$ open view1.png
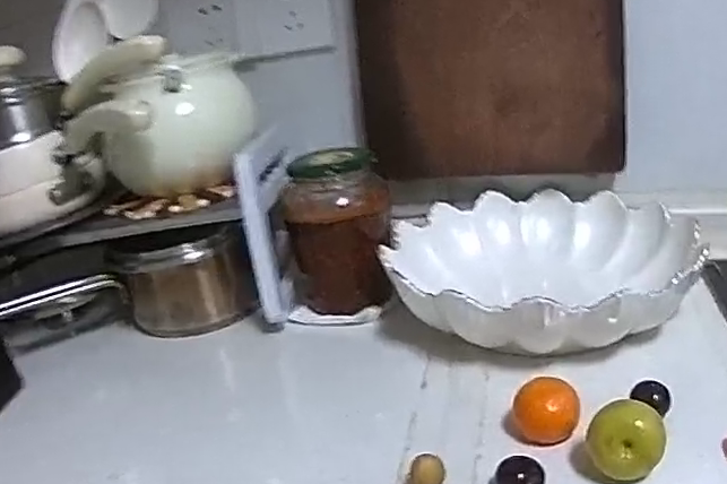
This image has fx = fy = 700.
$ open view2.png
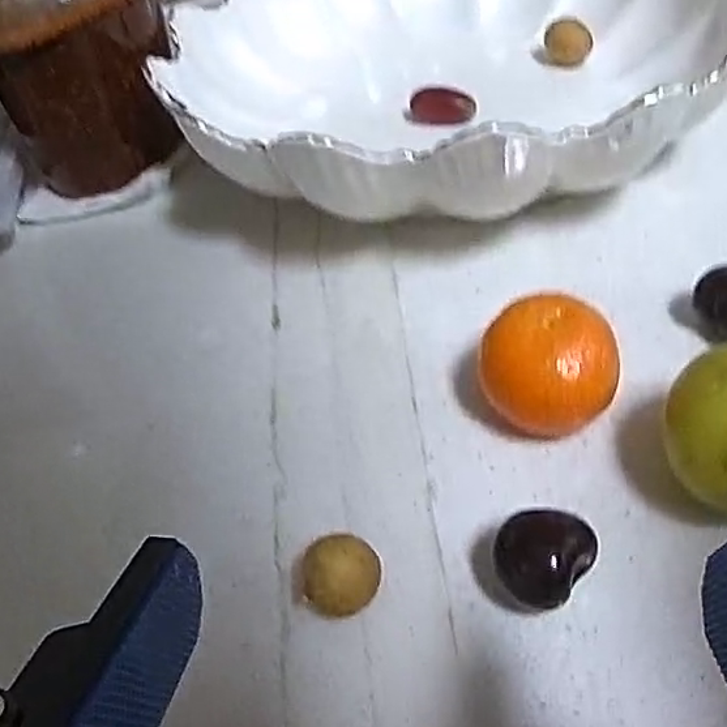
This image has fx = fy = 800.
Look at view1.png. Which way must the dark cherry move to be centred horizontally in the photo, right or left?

Left

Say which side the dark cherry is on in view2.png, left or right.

Right

